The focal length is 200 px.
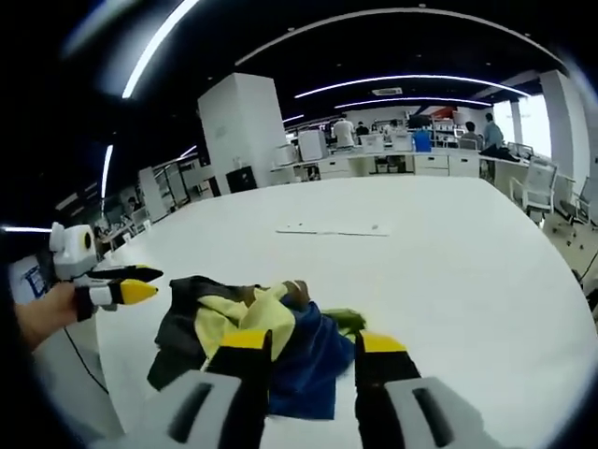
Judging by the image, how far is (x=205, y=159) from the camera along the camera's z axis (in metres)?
3.10

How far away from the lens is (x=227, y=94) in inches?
88.50

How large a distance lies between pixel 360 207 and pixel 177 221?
1072 millimetres

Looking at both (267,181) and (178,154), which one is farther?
(178,154)

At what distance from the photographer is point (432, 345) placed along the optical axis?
0.534ft

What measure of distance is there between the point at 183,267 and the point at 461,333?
0.60 metres

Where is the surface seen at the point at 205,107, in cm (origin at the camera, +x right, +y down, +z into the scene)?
(-179.5, -229.7, 249.5)

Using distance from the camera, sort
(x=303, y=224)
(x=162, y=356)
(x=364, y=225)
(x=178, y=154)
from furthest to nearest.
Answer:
(x=178, y=154) → (x=303, y=224) → (x=364, y=225) → (x=162, y=356)

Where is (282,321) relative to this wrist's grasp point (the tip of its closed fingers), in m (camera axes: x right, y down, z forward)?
(-0.035, 0.019, 0.040)

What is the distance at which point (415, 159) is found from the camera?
5.831 ft

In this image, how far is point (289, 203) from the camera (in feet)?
2.41

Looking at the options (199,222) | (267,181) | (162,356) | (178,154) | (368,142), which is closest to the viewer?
(162,356)

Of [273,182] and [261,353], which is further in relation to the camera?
[273,182]

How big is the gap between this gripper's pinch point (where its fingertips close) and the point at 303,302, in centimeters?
10.1

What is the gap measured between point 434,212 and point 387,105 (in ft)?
19.39

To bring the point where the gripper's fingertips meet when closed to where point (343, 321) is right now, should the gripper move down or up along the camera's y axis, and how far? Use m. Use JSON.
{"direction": "down", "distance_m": 0.043}

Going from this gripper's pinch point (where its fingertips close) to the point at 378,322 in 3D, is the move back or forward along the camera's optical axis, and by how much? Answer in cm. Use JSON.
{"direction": "forward", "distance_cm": 8.8}

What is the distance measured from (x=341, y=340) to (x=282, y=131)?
3.59 metres

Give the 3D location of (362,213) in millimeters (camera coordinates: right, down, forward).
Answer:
(143, -68, 509)

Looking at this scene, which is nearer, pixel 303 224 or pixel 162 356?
pixel 162 356

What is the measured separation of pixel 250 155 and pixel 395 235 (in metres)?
2.75

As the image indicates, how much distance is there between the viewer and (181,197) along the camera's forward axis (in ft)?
16.43

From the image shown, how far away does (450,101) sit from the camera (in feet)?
11.25

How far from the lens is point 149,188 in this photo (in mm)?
4407

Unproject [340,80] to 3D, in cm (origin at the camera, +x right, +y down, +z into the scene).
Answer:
(76.9, -380.9, 355.5)

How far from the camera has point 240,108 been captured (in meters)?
2.31

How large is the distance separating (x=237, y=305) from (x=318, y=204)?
470 mm
